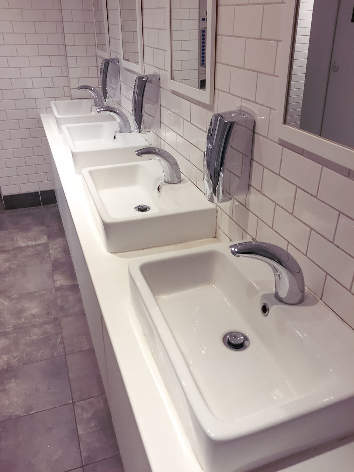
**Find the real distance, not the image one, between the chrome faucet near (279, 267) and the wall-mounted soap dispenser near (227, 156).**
35 centimeters

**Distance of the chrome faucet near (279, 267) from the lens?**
136 centimeters

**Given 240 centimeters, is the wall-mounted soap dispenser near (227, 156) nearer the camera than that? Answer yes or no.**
yes

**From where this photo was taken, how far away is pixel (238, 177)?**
159 centimeters

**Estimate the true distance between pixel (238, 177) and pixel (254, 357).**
46 centimeters

